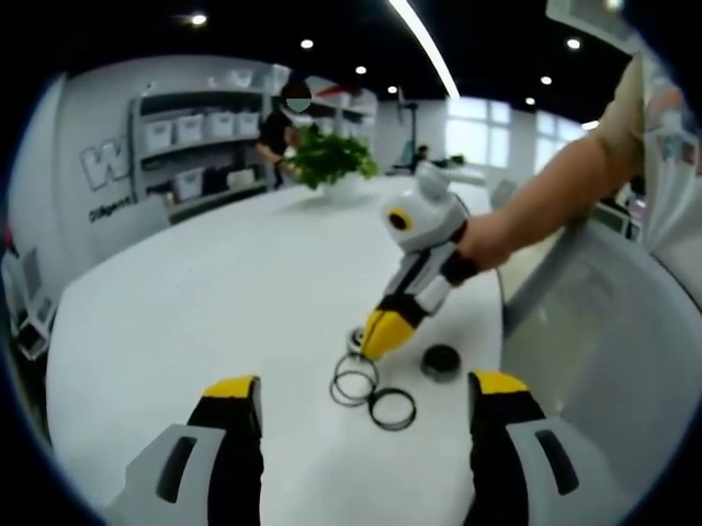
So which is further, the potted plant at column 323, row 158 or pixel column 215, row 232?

potted plant at column 323, row 158

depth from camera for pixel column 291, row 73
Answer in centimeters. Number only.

240

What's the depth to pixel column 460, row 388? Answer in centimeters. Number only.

21

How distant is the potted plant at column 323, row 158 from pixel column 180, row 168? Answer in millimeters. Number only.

2179

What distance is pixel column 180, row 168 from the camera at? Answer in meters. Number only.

1.79

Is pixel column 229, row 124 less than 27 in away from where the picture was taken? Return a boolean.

False

